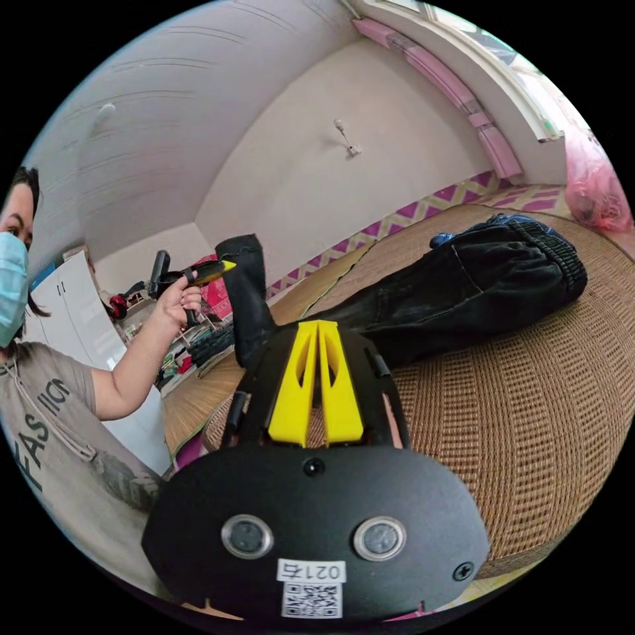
How much extra distance from the camera does the point at x=403, y=202 have compared with the point at x=463, y=430 in feet? Don't use digits.
six feet
How much extra distance from the camera does the point at x=314, y=246 have compared with the point at x=440, y=241 in feet? Don't use digits.
seven feet
How much extra distance from the camera does the point at x=206, y=228 have compared with the point at x=374, y=165 in feet? Don't use digits.
six feet
Estimate how far from the lens the point at x=331, y=214 is. Answer in feet. Don't use digits.
eight feet
Report the point-to-point distance between the point at x=314, y=246 and the point at x=403, y=202. Answer in feet. Don't use digits.
five feet
